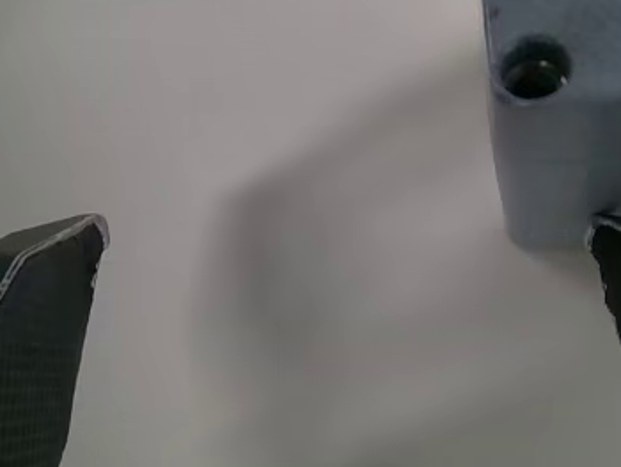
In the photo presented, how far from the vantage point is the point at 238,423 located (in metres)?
0.13

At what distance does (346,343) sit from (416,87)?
0.172ft

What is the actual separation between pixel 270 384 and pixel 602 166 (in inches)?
2.94

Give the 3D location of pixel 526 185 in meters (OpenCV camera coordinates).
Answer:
(0.028, -0.006, 0.092)

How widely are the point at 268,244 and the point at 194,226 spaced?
1.8cm

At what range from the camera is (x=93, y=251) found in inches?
4.04

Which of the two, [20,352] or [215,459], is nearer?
[20,352]

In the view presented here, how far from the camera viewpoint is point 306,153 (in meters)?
0.15

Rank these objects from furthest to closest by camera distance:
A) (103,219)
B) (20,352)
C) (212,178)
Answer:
(212,178), (103,219), (20,352)

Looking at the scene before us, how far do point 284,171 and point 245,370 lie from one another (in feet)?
0.13

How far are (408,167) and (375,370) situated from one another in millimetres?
39

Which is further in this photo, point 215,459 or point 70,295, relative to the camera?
point 215,459

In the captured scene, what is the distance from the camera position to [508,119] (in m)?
0.08

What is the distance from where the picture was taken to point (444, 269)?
5.08 inches

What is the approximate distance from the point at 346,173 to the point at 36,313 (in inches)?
3.01

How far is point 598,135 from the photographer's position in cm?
7.8

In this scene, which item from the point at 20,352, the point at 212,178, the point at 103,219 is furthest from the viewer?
the point at 212,178

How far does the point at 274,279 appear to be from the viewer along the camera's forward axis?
0.460 ft

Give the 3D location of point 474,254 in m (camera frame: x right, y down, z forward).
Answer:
(0.030, 0.004, 0.127)

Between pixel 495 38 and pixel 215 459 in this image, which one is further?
pixel 215 459

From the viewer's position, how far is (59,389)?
8.6 cm

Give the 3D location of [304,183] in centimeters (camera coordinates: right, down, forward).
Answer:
(-0.1, -1.0, 14.4)

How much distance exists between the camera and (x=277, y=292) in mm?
139
